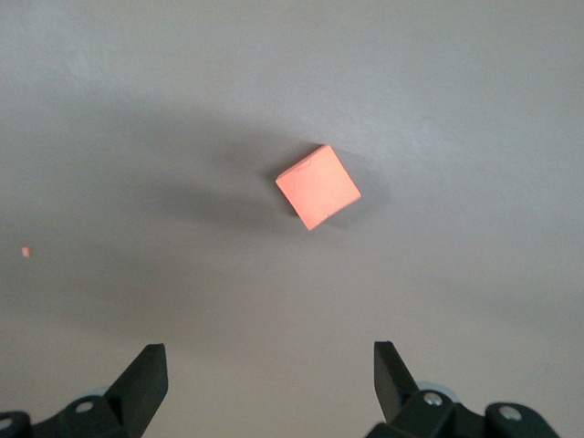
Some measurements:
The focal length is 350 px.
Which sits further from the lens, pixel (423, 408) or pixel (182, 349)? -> Pixel (182, 349).
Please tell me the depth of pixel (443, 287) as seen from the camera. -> 424 mm.
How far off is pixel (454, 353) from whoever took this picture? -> 444 mm.
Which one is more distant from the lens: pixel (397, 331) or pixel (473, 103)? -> Pixel (397, 331).
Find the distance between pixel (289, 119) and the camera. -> 388 mm.
